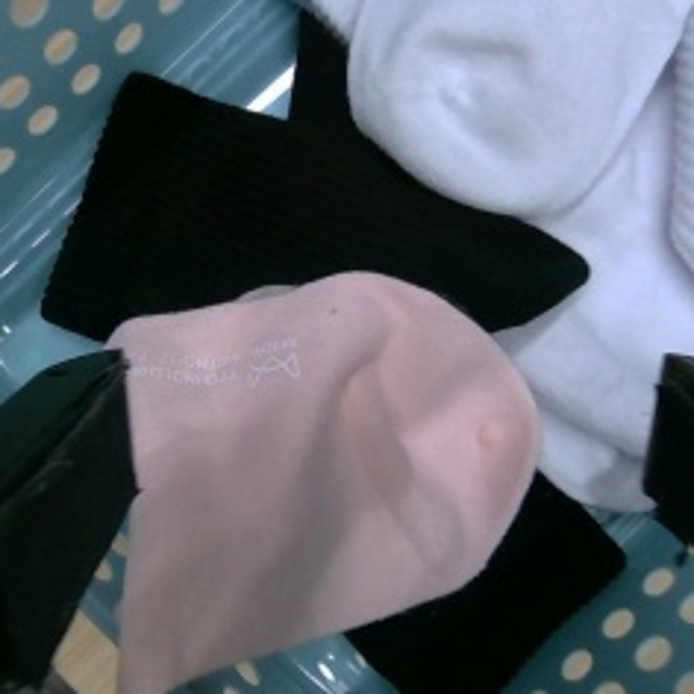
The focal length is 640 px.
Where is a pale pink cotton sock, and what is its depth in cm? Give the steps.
Position in the image: (333, 424)
Opposite edges: (273, 298), (345, 628)
Apparent size = sqrt((345 - 273)**2 + (628 - 298)**2) = 338 px
Physical size ~ 7.4 cm
Distance = focal length * physical size / apparent size = 640 * 7.4 / 338 = 14.0 cm
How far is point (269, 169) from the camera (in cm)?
16.6
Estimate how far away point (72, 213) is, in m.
0.177
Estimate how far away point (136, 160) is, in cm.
16.8
